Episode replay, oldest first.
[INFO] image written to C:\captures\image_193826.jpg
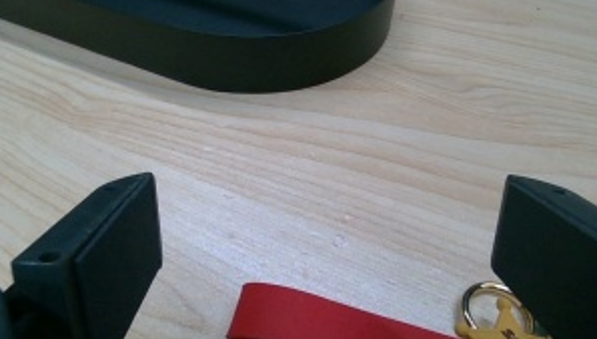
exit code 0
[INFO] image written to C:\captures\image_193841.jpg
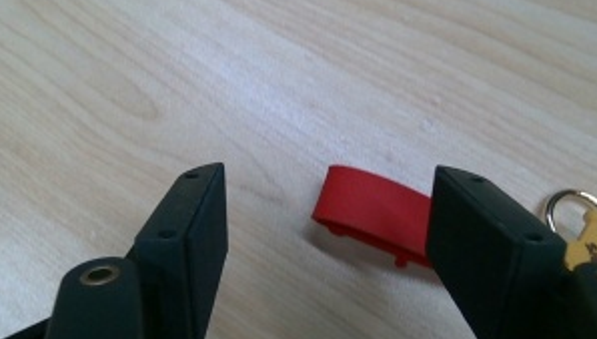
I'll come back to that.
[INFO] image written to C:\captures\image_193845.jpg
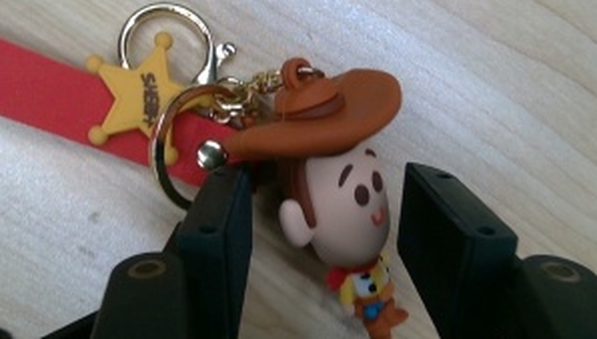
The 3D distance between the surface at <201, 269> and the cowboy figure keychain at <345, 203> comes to 3.0 cm.
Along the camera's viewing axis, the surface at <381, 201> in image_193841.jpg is 11.8 cm out.
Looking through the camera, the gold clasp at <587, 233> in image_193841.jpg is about 12.3 cm away.
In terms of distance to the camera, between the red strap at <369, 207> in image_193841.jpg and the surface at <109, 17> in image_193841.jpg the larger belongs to the surface at <109, 17> in image_193841.jpg.
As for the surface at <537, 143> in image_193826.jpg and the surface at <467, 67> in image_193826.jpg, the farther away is the surface at <467, 67> in image_193826.jpg.
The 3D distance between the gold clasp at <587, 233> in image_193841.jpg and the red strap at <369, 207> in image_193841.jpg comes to 6.4 cm.
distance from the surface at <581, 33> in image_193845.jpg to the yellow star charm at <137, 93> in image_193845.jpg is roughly 12.8 cm
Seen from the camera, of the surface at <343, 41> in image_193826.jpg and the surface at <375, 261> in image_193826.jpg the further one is the surface at <343, 41> in image_193826.jpg.
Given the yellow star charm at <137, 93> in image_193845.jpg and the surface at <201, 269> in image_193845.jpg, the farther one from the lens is the yellow star charm at <137, 93> in image_193845.jpg.
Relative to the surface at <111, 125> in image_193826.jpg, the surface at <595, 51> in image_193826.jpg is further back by 4.8 cm.
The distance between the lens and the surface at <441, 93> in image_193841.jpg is 14.7 cm.
